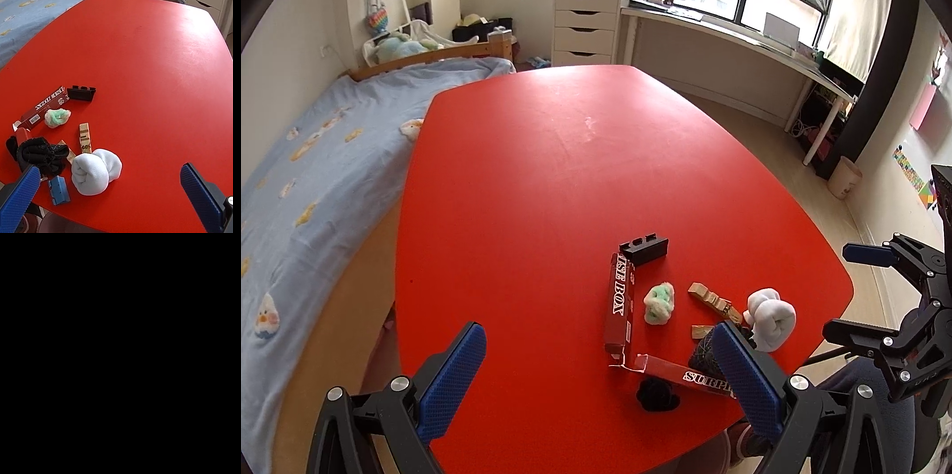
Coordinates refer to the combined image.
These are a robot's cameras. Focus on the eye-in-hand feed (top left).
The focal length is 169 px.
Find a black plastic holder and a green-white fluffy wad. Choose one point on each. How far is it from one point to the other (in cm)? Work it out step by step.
Black plastic holder: pixel (80, 92), depth ≈ 25.3 cm
Green-white fluffy wad: pixel (57, 117), depth ≈ 22.6 cm
Gap in the image plane ≈ 4.9 cm
Depth gap = 25.3 - 22.6 = 2.7 cm
Straight-line distance = sqrt(gap in the image plane^2 + depth gap^2) = sqrt(4.9^2 + 2.7^2) = 5.6 cm
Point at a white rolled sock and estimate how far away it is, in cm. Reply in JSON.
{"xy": [95, 171], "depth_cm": 15.4}
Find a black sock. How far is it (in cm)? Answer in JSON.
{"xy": [43, 154], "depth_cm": 16.6}
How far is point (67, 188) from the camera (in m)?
0.185
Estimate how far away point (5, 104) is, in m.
0.274
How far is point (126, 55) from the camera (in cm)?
31.8
